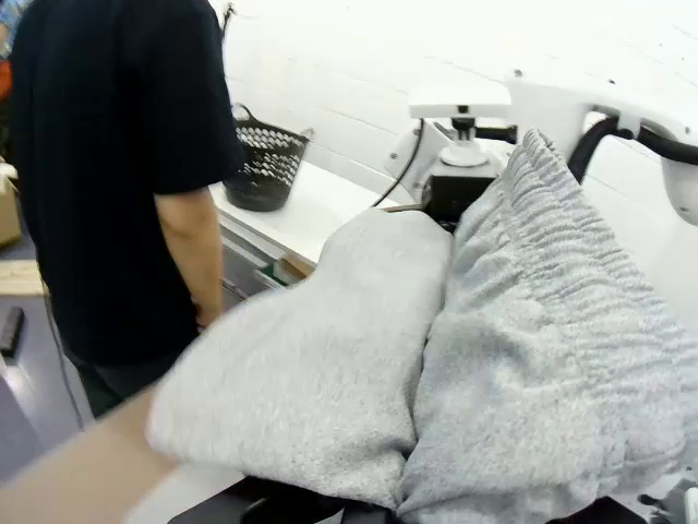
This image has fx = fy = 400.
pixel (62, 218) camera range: 40.6 centimetres
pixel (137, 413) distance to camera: 45.5 centimetres
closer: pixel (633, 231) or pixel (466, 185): pixel (466, 185)
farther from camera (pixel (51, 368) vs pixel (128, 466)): pixel (51, 368)
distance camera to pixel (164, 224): 46.1 centimetres
